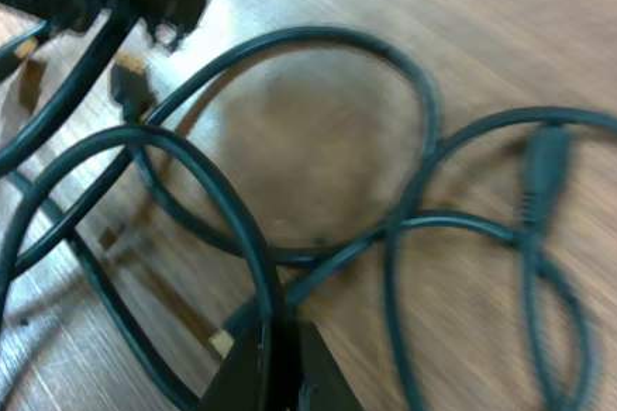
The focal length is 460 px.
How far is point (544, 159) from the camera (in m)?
0.154
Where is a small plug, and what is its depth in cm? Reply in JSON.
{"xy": [128, 79], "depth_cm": 18.2}
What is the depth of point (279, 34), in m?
0.192
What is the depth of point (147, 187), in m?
0.170
